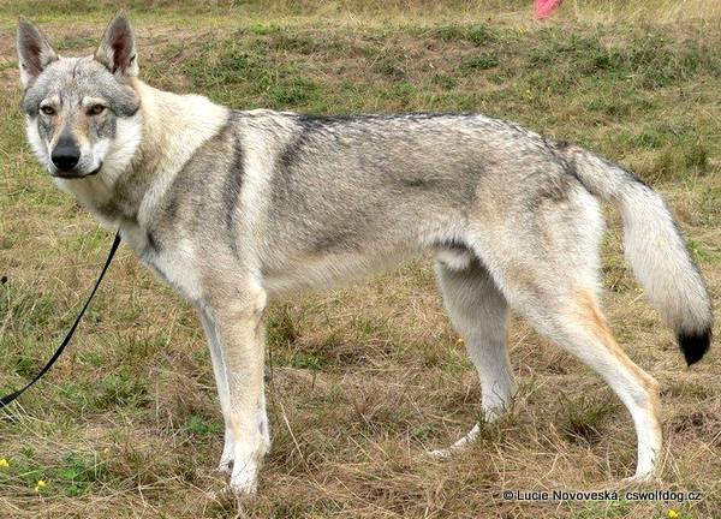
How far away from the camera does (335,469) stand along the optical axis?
395cm

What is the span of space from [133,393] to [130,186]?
1.22 meters

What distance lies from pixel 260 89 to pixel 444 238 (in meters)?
7.74

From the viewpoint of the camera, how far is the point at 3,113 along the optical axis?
10672mm

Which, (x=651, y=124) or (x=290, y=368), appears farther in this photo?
(x=651, y=124)

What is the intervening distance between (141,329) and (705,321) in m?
3.01

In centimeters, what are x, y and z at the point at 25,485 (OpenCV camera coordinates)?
(-131, 88, 387)

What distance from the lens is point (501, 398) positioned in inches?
178

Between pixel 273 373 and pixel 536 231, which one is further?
pixel 273 373

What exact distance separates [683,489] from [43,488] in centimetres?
240

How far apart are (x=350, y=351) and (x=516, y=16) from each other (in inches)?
435

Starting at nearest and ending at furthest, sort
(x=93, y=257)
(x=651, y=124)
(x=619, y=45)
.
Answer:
(x=93, y=257) < (x=651, y=124) < (x=619, y=45)

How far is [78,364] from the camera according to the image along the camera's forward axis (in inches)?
199

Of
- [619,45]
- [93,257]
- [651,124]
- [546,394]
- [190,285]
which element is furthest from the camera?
[619,45]

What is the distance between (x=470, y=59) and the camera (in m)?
12.2

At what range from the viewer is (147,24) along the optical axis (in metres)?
16.5

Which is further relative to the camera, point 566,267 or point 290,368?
point 290,368

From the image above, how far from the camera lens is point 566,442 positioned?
4.09 m

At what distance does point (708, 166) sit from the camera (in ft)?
28.7

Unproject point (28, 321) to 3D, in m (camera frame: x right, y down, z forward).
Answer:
(-1.84, 0.34, 5.50)

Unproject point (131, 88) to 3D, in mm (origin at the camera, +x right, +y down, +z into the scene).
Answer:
(-929, -695, 4016)

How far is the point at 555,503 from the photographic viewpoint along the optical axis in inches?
142

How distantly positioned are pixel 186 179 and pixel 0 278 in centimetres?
241
